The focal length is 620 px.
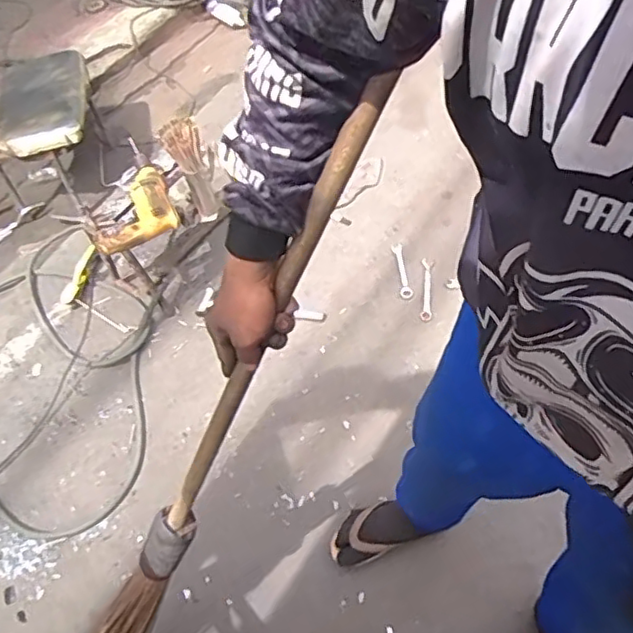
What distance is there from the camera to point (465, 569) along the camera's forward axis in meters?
1.157

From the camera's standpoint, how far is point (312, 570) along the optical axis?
1180 mm

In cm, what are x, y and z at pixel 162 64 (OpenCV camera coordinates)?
(-58.2, -95.3, 230.7)

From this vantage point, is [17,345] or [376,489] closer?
[376,489]

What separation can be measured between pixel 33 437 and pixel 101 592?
38.1cm

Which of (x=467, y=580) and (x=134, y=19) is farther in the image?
(x=134, y=19)

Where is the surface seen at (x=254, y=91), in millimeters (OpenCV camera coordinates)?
(-45, -162, 439)

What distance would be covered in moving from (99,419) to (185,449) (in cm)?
22.3

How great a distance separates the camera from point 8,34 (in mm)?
2282

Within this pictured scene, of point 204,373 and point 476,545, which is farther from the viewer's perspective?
point 204,373

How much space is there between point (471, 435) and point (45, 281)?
1.369 m

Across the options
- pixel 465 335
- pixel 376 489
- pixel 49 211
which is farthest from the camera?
pixel 49 211

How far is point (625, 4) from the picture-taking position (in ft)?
0.567

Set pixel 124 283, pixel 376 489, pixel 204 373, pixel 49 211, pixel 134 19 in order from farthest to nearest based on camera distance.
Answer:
1. pixel 134 19
2. pixel 49 211
3. pixel 124 283
4. pixel 204 373
5. pixel 376 489

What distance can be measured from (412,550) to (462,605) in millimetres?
122

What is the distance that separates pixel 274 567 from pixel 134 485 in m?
0.339

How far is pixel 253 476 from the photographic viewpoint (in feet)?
4.273

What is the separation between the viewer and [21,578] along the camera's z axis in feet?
3.967

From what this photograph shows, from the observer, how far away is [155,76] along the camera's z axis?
2288mm

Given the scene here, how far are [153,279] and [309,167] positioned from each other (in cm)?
120.6

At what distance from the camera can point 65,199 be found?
6.288 feet

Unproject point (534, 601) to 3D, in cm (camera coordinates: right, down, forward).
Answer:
(38.0, 49.5, 111.1)

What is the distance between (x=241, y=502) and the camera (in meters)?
1.272
